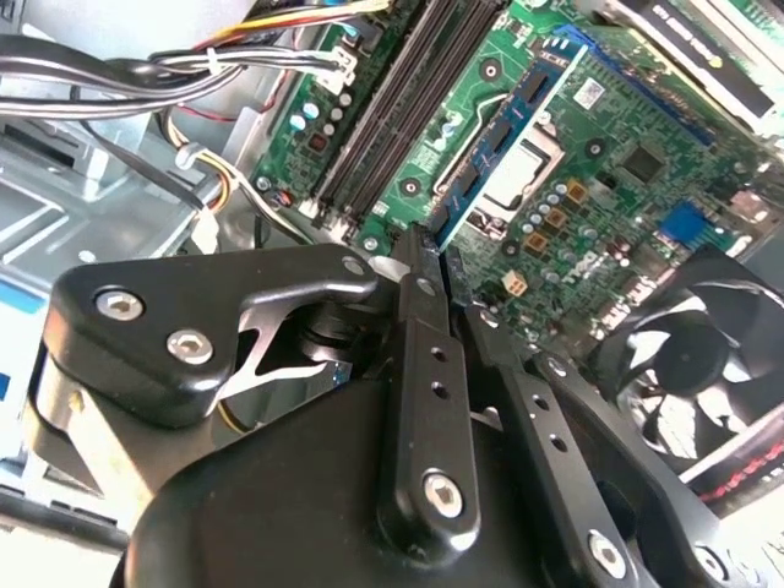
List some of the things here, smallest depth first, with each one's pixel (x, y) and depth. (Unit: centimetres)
black cable bundle: [172, 79]; 20.0 cm
black cooling fan: [700, 361]; 21.8 cm
white cable connector: [205, 233]; 21.9 cm
white cable connector: [347, 61]; 22.7 cm
black memory slot: [434, 18]; 23.0 cm
black memory slot: [425, 94]; 25.1 cm
green computer motherboard: [636, 168]; 27.5 cm

